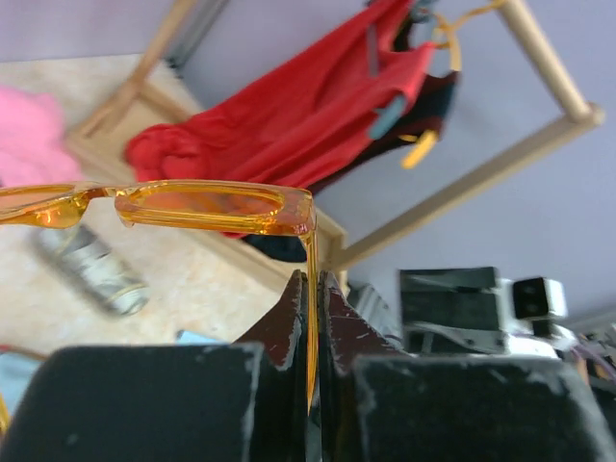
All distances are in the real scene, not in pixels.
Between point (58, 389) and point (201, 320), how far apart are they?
1.968 feet

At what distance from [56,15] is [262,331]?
2.352 feet

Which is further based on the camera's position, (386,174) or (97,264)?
(386,174)

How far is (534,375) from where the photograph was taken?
32mm

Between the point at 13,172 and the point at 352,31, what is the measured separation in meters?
0.518

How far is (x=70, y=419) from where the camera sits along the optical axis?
3.0cm

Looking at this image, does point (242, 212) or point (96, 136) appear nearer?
point (242, 212)

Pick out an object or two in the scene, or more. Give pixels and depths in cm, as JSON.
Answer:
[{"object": "orange sunglasses", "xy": [207, 204], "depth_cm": 12.7}]

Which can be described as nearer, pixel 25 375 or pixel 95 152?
pixel 25 375

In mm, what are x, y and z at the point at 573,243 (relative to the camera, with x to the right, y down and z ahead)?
(536, 26, 766)

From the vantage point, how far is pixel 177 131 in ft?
2.164

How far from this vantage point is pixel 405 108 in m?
0.397

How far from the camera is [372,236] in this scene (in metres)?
0.791

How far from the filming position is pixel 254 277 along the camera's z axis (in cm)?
71.4

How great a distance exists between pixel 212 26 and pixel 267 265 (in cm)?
54.9

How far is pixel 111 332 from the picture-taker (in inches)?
19.41

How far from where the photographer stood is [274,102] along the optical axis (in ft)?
2.284

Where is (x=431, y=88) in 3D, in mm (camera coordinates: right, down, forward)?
(140, -169, 441)
